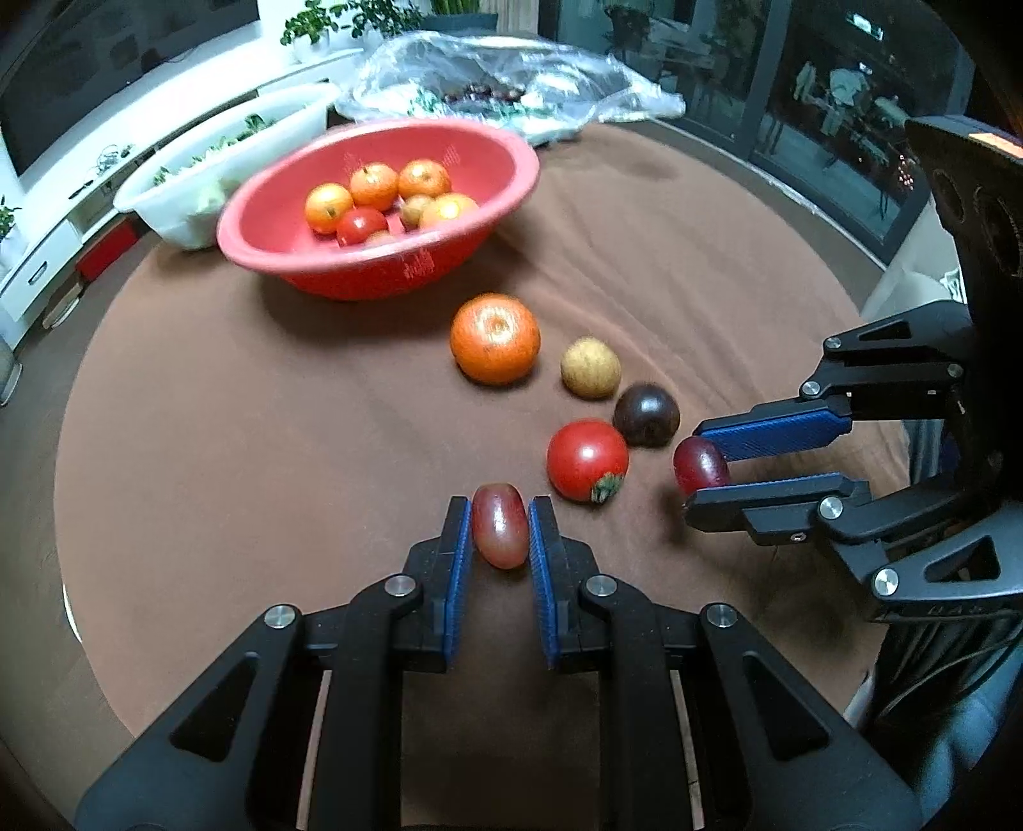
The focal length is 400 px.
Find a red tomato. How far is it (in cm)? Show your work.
Pixel: (587, 454)
Edge pixels: (546, 456), (628, 464)
Span in pixels = √((628 − 546)² + (464 − 456)²) = 82 px
Physical span ≈ 3.4 cm
Depth = focal length × physical span / span in pixels = 400 × 3.4 / 82 = 16.6 cm
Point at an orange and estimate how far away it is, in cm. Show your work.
Pixel: (495, 335)
Edge pixels: (480, 382), (509, 296)
Span in pixels = √((509 − 480)² + (382 − 296)²) = 91 px
Physical span ≈ 4.5 cm
Depth = focal length × physical span / span in pixels = 400 × 4.5 / 91 = 19.8 cm
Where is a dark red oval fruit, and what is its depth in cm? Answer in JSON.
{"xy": [499, 512], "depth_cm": 13.3}
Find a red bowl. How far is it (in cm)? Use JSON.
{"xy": [264, 232], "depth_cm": 22.1}
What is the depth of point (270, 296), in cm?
24.0
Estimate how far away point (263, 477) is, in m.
0.174
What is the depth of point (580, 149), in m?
0.367
